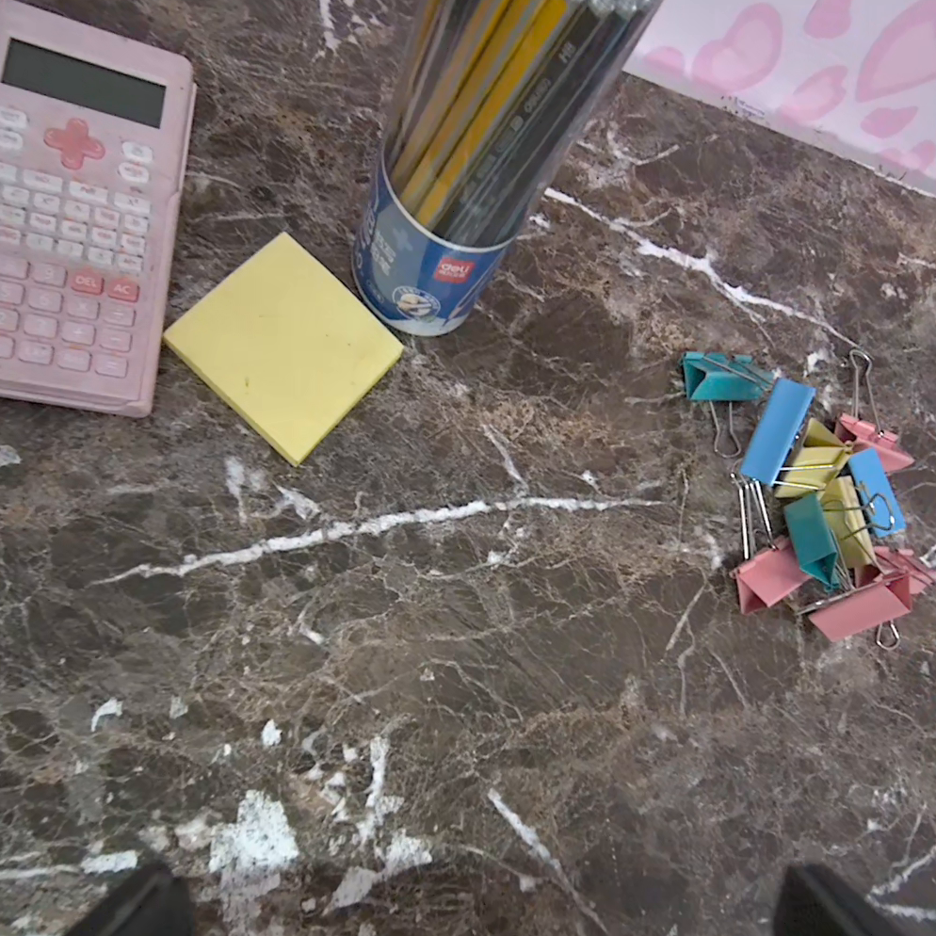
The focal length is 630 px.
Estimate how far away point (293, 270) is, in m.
0.297
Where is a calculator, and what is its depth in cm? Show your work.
Location: (48, 263)
Opposite edges: (25, 400), (90, 27)
Size in pixels = √((90 − 25)² + (400 − 27)²) = 379 px
Physical size ≈ 16.3 cm
Distance from the camera = focal length × physical size ÷ size in pixels = 630 × 16.3 ÷ 379 = 27.1 cm
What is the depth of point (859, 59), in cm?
45.5
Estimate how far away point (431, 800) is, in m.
0.282
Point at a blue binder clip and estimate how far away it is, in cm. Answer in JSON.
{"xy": [720, 377], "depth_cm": 36.8}
